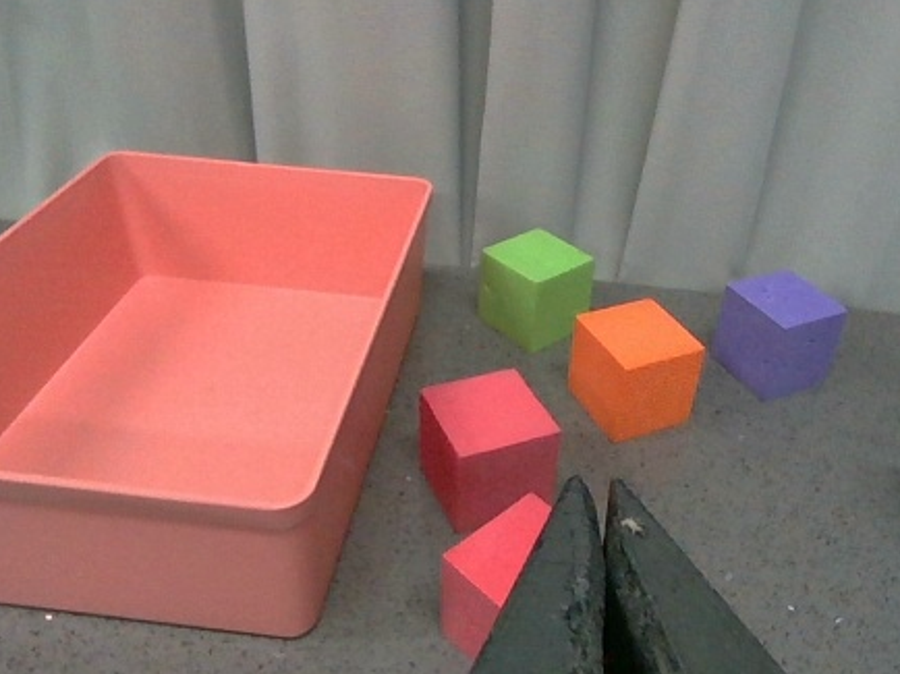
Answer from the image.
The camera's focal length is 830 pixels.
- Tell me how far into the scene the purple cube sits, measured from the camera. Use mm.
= 545
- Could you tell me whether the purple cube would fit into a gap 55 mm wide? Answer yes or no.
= No.
